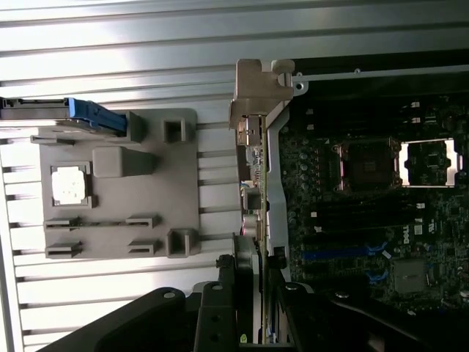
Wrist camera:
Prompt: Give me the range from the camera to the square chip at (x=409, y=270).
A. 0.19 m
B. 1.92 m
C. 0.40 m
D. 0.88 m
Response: C

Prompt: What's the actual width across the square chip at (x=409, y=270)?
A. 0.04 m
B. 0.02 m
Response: A

